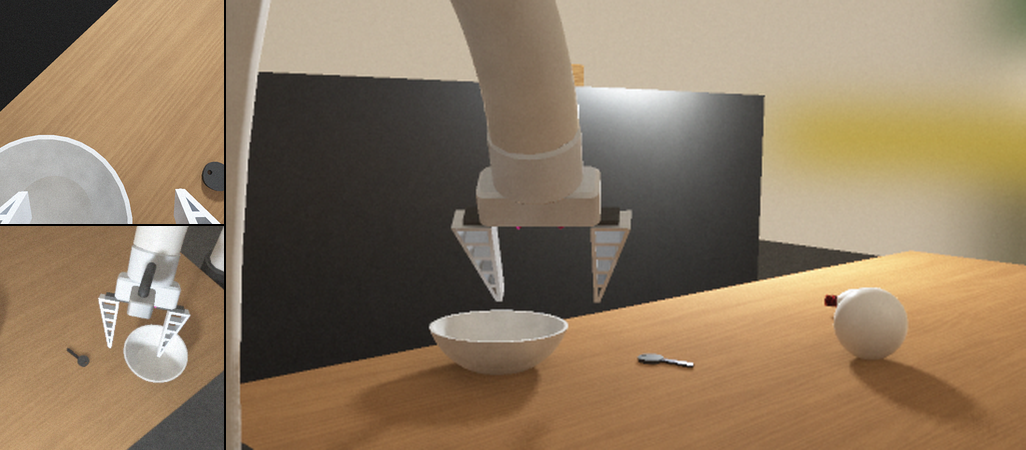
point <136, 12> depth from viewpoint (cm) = 23
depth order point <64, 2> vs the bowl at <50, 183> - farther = point <64, 2>
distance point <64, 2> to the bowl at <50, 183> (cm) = 63
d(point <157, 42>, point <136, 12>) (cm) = 4
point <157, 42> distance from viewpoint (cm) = 23
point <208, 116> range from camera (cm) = 21
